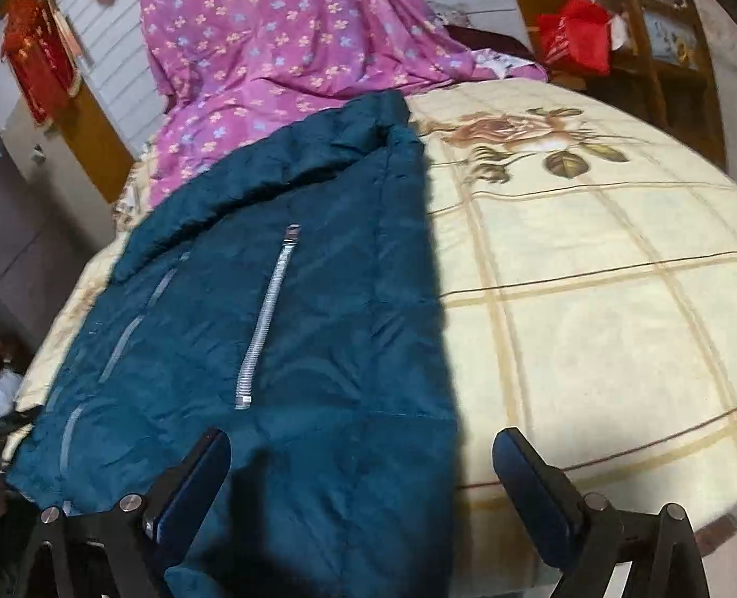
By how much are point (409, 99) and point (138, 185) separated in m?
1.061

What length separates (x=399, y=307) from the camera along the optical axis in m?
0.157

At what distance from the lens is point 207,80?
3.082ft

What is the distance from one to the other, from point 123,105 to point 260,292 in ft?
5.343

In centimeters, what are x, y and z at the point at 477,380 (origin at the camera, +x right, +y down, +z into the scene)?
(4.8, 3.5, 13.5)

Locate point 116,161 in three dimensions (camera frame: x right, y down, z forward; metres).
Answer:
(-1.224, -0.742, 1.179)

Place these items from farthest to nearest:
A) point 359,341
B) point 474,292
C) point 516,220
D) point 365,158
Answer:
point 365,158, point 516,220, point 474,292, point 359,341

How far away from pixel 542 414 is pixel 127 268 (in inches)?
22.16

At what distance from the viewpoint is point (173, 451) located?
136mm

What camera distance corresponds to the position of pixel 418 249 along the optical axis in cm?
18.2

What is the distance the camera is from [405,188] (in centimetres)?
23.3

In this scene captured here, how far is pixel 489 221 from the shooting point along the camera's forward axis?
21.4 centimetres

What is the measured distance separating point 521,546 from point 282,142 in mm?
439

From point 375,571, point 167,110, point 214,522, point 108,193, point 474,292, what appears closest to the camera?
point 375,571

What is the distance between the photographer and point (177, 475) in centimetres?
7.3

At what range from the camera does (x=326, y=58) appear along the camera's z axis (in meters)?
0.890

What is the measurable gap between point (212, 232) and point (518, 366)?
0.345m

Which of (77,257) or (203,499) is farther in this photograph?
(77,257)

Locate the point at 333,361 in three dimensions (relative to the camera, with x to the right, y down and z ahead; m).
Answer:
(-0.016, 0.029, 0.149)

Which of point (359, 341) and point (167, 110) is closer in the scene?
point (359, 341)

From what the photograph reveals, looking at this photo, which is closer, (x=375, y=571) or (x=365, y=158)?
(x=375, y=571)

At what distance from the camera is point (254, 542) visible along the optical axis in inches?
3.66

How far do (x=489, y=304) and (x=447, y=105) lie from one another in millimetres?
533
